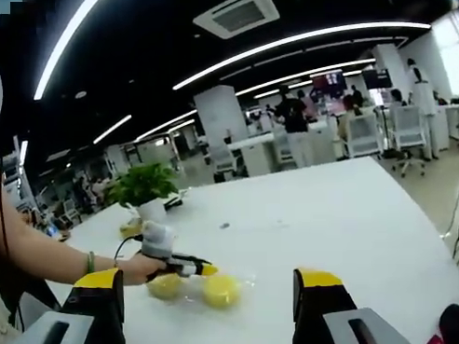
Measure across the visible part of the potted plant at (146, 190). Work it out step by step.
Physical size ≈ 25.2 cm
Endpoints: (136, 207), (163, 166)
Size in the image = √((163 − 136)² + (207 − 166)²) = 49 px
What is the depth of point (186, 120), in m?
5.50
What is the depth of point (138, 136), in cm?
535.3
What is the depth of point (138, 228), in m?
0.91
